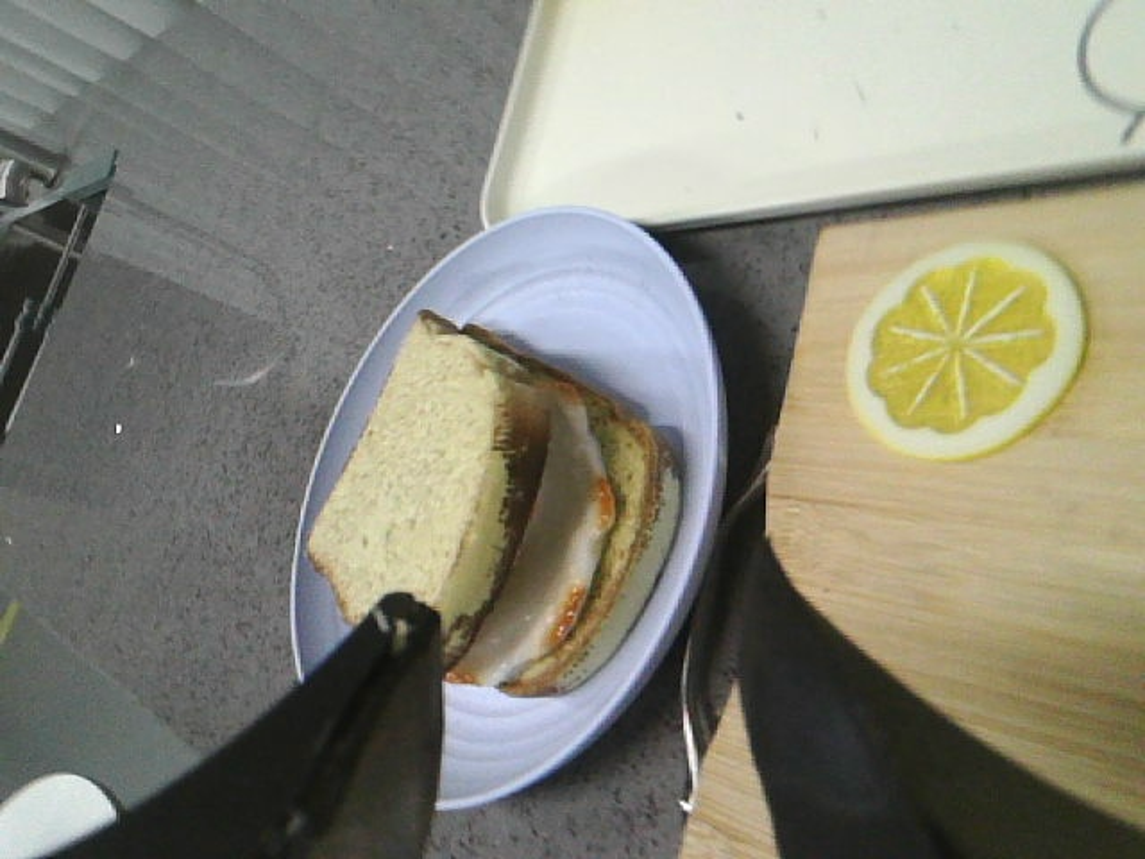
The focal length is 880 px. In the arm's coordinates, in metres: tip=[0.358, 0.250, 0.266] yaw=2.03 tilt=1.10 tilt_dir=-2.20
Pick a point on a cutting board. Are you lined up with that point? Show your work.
Cutting board: pixel (984, 577)
Going straight down, the gripper lands at: (993, 777)
Gap right in the image ≈ 0.013 m
Gap up in the image ≈ 0.042 m
Image right, in the arm's axes = (cos(yaw), sin(yaw)) = (cos(2.03), sin(2.03)) = (-0.443, 0.896)
Image up, in the arm's axes = (-sin(yaw), cos(yaw)) = (-0.896, -0.443)
Move = gap right * image right + gap up * image up = 0.013 * (-0.443, 0.896) + 0.042 * (-0.896, -0.443) = (-0.043, -0.007) m
Goal = tip + move = (0.358, 0.250) + (-0.043, -0.007) = (0.315, 0.243) m
Distance to move = sqrt((-0.043)^2 + (-0.007)^2) = 0.044 m
Lined up (within 0.02 m)? 0.044 >= 0.02, so no
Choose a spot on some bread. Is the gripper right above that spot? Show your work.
Bread: pixel (423, 518)
Going straight down, the gripper lands at: (993, 777)
Gap right in the image ≈ -0.138 m
Gap up in the image ≈ 0.087 m
Image right, in the arm's axes = (cos(yaw), sin(yaw)) = (cos(2.03), sin(2.03)) = (-0.443, 0.896)
Image up, in the arm's axes = (-sin(yaw), cos(yaw)) = (-0.896, -0.443)
Move = gap right * image right + gap up * image up = -0.138 * (-0.443, 0.896) + 0.087 * (-0.896, -0.443) = (-0.017, -0.162) m
Goal = tip + move = (0.358, 0.250) + (-0.017, -0.162) = (0.341, 0.088) m
Distance to move = sqrt((-0.017)^2 + (-0.162)^2) = 0.163 m
Lined up (within 0.02 m)? 0.163 >= 0.02, so no
